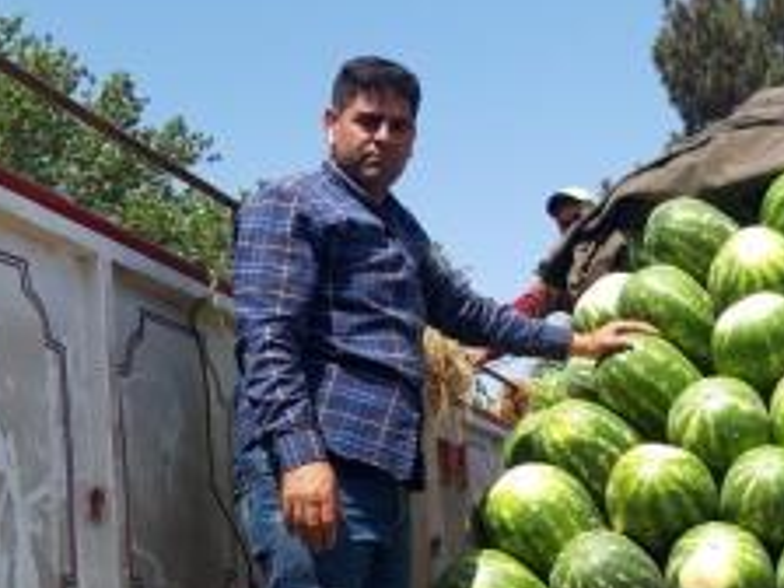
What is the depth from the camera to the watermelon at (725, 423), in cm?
455.5
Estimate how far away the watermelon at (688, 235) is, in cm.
531.2
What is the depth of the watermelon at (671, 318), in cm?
501.2
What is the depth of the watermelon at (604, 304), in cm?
524.2
